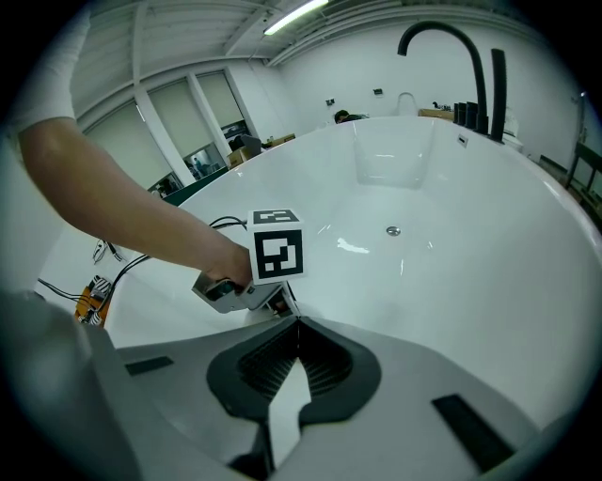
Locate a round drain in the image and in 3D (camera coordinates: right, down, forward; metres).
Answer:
[393,229], at (0.432, -0.080, 0.587)

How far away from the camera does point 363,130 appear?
78.5 centimetres

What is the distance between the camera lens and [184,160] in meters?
1.805

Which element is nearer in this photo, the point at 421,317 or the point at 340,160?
the point at 421,317

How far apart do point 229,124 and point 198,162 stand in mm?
982

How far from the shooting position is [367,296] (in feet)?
1.433

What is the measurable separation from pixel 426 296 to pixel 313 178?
0.674 meters

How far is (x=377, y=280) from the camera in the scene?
0.462 meters

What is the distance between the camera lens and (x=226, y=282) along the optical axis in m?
0.177

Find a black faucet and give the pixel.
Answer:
(467, 43)

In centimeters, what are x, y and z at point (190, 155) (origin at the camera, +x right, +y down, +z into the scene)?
(-190.9, -159.2, 184.8)

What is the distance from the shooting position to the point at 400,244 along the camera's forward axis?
1.713ft

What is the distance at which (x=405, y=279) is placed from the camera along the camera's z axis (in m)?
0.419

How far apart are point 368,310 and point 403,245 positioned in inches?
12.53

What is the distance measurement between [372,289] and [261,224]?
1.473 ft

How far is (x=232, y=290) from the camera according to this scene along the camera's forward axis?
7.03 inches

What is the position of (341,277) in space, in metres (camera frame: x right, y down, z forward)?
(0.157, 0.117, 0.521)

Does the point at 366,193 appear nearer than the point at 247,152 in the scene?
Yes

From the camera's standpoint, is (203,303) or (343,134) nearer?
(203,303)
